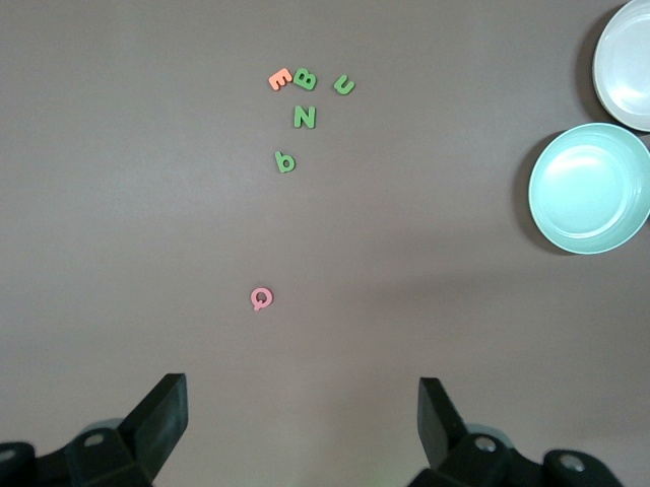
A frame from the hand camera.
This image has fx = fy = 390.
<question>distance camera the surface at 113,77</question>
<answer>~23.0 inches</answer>
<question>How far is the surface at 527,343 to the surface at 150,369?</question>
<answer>~24.5 inches</answer>
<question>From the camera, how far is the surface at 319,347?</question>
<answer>~25.3 inches</answer>
